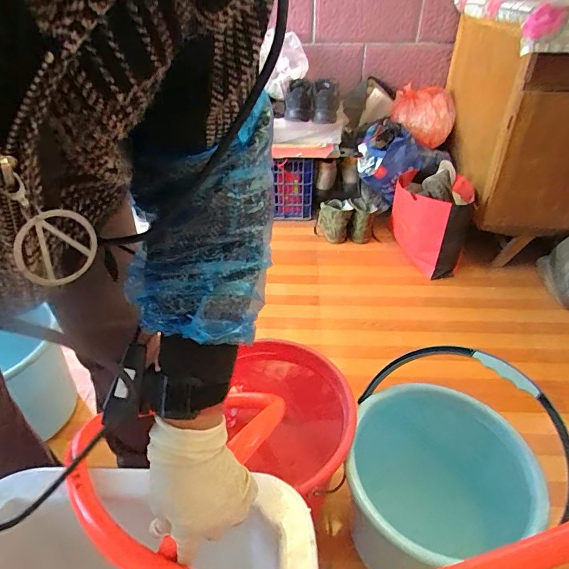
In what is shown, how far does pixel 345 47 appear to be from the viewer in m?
1.60

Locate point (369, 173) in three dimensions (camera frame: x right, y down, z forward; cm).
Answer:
(30.9, -40.2, 145.9)

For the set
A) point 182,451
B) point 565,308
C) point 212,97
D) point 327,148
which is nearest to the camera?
point 212,97

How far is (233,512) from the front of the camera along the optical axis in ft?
1.17

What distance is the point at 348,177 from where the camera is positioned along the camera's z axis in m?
1.62

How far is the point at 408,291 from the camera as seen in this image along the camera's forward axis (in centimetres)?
146.3

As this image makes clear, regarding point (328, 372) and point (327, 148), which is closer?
point (328, 372)

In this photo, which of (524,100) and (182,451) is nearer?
(182,451)

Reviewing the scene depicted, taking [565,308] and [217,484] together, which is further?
[565,308]

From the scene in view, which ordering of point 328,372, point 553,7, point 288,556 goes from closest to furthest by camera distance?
point 288,556, point 328,372, point 553,7

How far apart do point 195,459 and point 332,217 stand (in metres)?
1.26

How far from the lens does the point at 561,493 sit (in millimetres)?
832

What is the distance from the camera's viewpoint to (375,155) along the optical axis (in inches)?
58.03

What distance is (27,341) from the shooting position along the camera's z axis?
2.421 ft

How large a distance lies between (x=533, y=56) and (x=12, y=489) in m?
1.39

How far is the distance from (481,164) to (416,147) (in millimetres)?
274

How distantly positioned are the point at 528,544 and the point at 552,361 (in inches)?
38.83

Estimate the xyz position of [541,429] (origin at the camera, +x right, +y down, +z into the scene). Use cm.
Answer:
(55.6, 31.4, 86.9)

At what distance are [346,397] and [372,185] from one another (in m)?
1.09

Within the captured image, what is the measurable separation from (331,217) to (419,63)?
0.71m

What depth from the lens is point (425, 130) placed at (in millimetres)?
1528

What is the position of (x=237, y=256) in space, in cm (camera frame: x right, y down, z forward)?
(-3.9, -2.4, 33.5)

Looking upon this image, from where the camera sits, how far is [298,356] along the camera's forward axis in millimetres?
735
